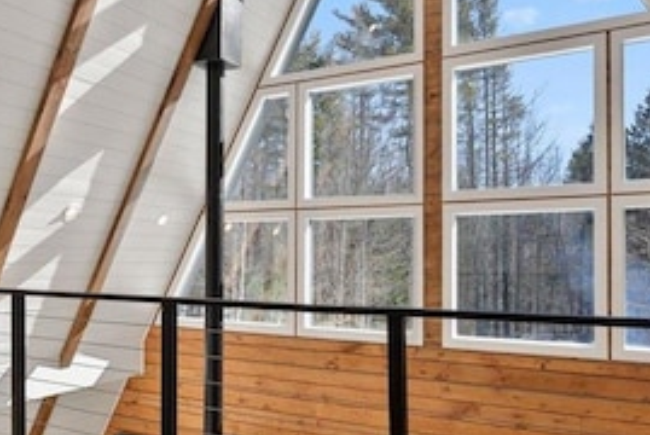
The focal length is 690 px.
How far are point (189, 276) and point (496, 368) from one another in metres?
3.05

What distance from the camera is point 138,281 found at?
20.4 feet

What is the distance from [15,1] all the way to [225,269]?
3369 millimetres

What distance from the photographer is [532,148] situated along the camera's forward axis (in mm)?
5221

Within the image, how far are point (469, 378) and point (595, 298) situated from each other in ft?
3.48

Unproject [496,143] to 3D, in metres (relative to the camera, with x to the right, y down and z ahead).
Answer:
(1.27, -0.54, 5.34)

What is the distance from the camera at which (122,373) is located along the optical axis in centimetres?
652

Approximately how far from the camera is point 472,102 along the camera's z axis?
5459mm

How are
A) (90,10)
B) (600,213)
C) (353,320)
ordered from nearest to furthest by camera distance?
(90,10)
(600,213)
(353,320)

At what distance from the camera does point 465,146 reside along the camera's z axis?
5447 mm

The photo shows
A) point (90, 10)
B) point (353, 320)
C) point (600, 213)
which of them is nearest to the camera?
point (90, 10)

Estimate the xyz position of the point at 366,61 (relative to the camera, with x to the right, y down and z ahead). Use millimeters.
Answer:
(318, -1277, 5851)

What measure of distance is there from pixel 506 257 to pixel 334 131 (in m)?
1.81

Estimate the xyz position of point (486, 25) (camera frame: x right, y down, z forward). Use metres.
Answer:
(1.20, -1.44, 5.44)

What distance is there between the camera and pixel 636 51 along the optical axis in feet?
16.2

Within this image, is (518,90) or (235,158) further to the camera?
(235,158)

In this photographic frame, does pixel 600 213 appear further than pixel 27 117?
Yes

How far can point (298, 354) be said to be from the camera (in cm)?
595

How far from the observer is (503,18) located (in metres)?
5.39

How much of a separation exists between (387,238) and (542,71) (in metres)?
1.70

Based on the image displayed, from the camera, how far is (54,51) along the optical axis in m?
3.97

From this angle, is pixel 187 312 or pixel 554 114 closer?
pixel 554 114

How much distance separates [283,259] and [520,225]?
2071mm
